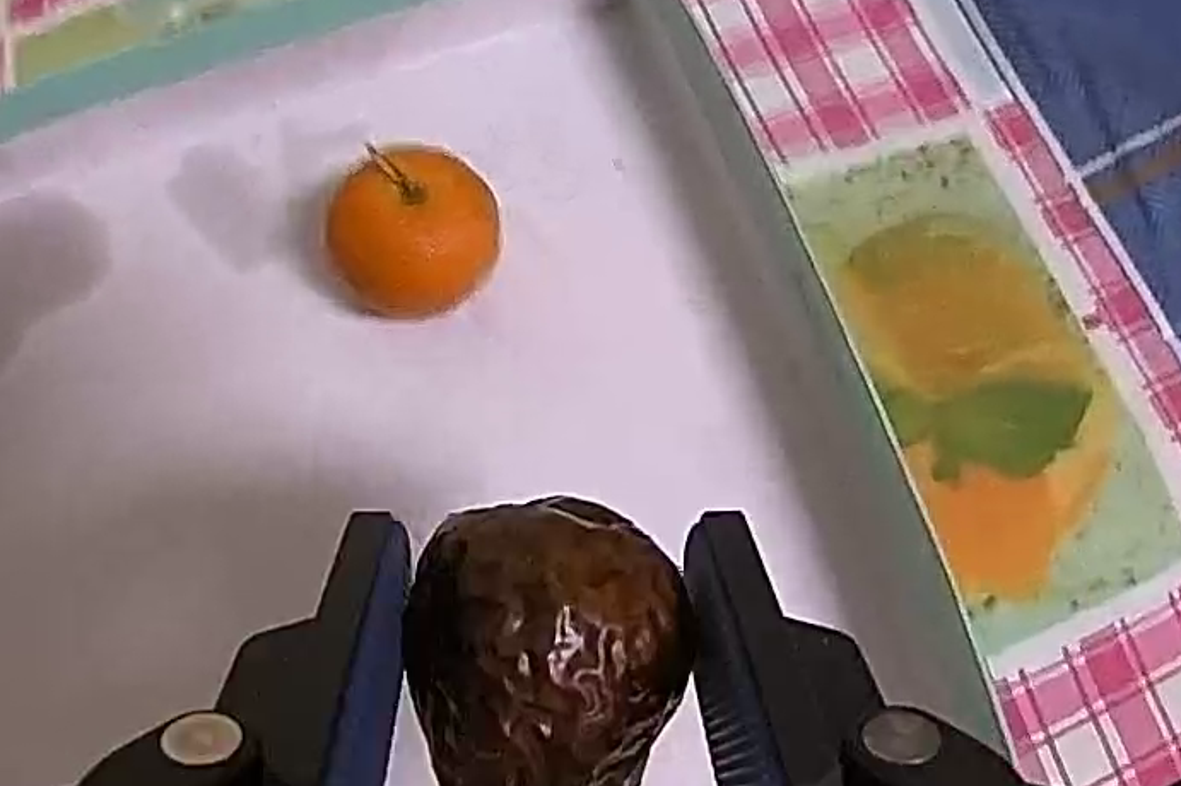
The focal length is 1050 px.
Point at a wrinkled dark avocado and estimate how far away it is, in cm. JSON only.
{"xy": [551, 699], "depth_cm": 8.9}
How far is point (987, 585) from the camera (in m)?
0.178
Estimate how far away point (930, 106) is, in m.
0.233
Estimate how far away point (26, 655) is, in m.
0.186
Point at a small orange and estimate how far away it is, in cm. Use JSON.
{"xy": [414, 229], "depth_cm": 19.6}
